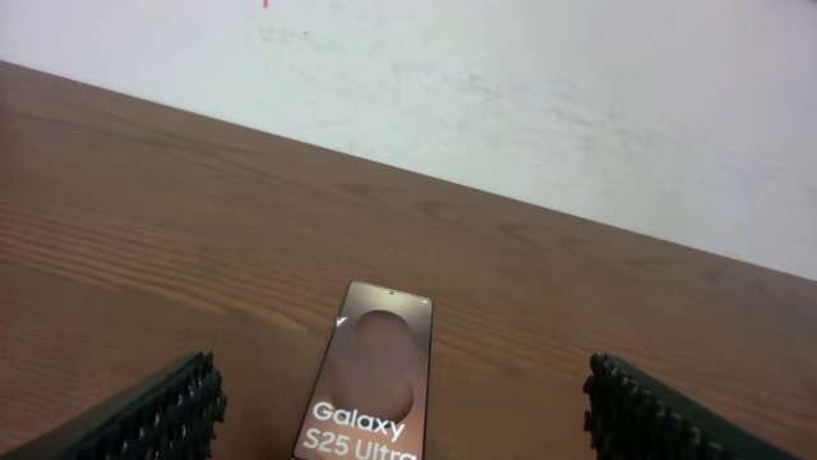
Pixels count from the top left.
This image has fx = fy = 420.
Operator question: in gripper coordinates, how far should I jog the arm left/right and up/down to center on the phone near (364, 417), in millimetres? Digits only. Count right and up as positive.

[-29, -148]

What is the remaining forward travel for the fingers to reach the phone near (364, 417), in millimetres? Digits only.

112

